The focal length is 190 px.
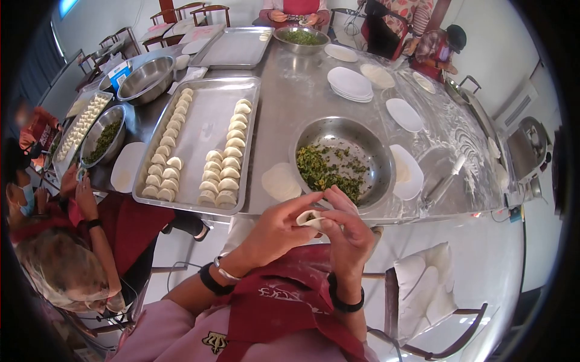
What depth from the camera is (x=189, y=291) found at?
232mm

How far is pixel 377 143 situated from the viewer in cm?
49.2

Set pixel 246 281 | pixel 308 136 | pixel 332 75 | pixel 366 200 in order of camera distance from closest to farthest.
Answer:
pixel 246 281, pixel 366 200, pixel 308 136, pixel 332 75

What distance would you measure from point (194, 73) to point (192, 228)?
2.530ft

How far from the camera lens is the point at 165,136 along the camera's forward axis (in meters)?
0.506

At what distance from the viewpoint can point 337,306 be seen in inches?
10.30

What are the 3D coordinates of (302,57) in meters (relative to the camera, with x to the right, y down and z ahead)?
(0.085, -0.577, 0.786)

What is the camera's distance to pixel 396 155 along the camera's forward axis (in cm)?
54.0

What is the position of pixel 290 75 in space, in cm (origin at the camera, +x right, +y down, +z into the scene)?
(2.4, -41.8, 70.7)

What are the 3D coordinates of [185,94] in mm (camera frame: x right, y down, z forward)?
(-383, -306, 593)

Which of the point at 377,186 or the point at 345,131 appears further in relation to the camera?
the point at 345,131

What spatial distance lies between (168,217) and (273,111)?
56.7 cm

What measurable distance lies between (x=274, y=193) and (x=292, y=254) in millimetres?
238

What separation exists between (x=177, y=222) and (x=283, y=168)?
29.24 inches

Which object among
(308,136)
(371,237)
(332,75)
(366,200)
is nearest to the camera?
(371,237)

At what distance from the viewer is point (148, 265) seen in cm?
49.0

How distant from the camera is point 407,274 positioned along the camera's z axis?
0.510 meters

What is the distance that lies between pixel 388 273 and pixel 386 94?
31.35 inches

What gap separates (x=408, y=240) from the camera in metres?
1.054

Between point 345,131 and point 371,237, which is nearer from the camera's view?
point 371,237

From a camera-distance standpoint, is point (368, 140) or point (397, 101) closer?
point (368, 140)

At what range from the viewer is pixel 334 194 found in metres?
0.275

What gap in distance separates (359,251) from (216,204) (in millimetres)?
345
